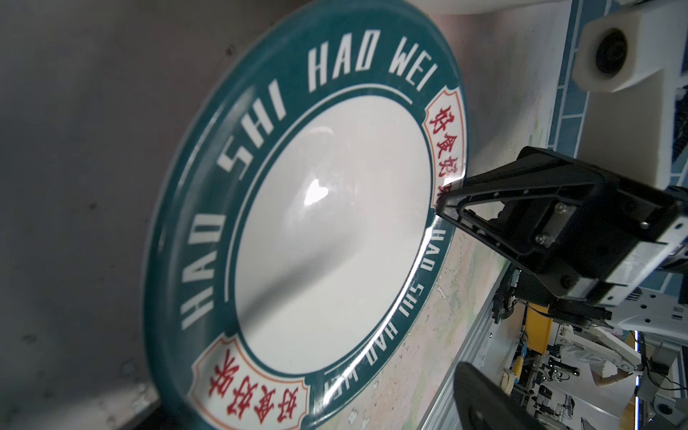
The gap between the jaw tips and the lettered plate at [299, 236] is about 5.2 cm.
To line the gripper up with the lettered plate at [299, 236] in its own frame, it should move 1.4 cm to the left and 4.1 cm up.
